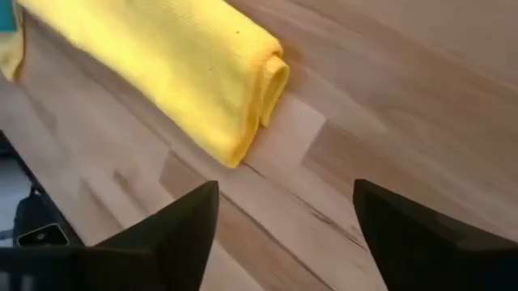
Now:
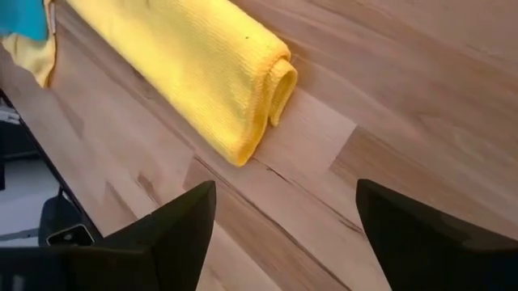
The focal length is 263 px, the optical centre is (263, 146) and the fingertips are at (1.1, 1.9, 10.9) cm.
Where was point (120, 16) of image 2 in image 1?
[93, 15]
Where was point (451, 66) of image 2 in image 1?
[414, 61]
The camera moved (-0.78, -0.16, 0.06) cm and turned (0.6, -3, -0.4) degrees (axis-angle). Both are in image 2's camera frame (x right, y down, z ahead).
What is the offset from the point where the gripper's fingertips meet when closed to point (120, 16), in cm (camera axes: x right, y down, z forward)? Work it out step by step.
Same point in image 1: (93, 15)
Lens distortion: small
Corrected for the turn = (93, 15) rotated by (-0.6, 3, 0.4) degrees = (114, 21)
Shift in x = 114 − 120 = -6 px, too small to triangulate
Depth by eye ≈ 22.5 cm
Right of the camera ≈ -12.4 cm
Down from the camera ≈ -11.3 cm
From the fingertips = (right, down, depth) − fingertips = (-12.4, -11.3, 22.5) − (1.1, 1.9, 10.9) = (-13.5, -13.2, 11.6) cm
If I closed now, would that point be between the fingertips? no
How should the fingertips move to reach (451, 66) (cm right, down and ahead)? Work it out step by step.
Same point in image 1: (414, 61)
Lens distortion: small
Corrected for the turn = (414, 61) rotated by (-0.6, 3, 0.4) degrees = (433, 62)
Shift in x = 433 − 451 = -18 px
Pixels from centre = 433 − 263 = 170 px
Depth = (focal length × move right − pixels from centre × move ahead) / shift = (263 × (-0.78) − 170 × 0.06) / (-18) = (-205.14 − 10.2) / (-18) = -215.34 / (-18) = 12.0 cm
Right of the camera = (x − centre x) × depth / focal length = (451 − 263) × 12.0 / 263 = 8.6 cm
Down from the camera = (y − centre y) × depth / focal length = (66 − 146) × 12.0 / 263 = -3.7 cm
From the fingertips = (right, down, depth) − fingertips = (8.6, -3.7, 12.0) − (1.1, 1.9, 10.9) = (7.5, -5.6, 1.1) cm
If I closed now, would that point be between the fingertips? no
